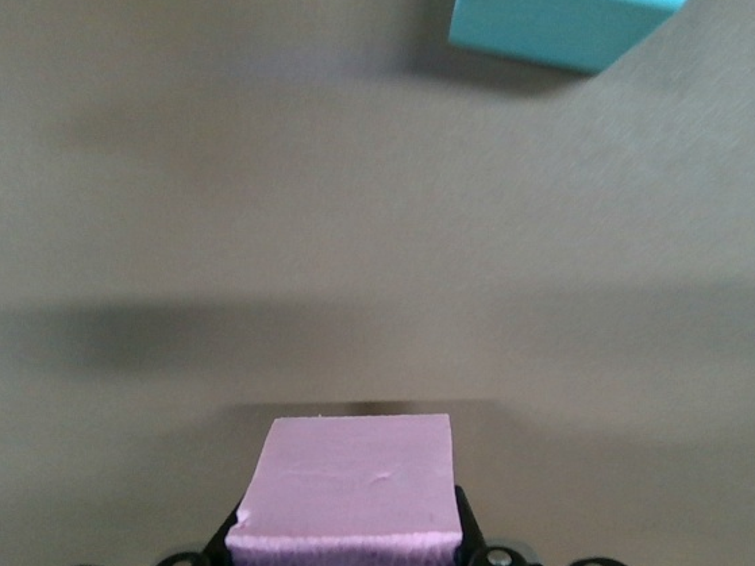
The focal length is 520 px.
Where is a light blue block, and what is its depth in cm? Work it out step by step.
Pixel: (573, 30)
Endpoints: (450, 31), (651, 31)
Apparent size = 651 - 450 = 201 px
True size ≈ 6.6 cm
Distance = focal length * true size / apparent size = 520 * 6.6 / 201 = 17.1 cm
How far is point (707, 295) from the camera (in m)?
0.206
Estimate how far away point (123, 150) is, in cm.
21.0
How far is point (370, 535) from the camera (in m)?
0.117
